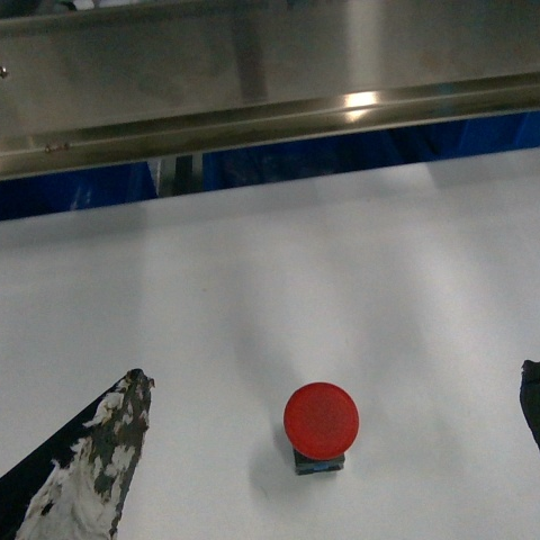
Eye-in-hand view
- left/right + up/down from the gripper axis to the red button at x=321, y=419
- Right: 0.001 m, down: 0.106 m
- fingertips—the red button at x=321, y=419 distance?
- About 0.136 m
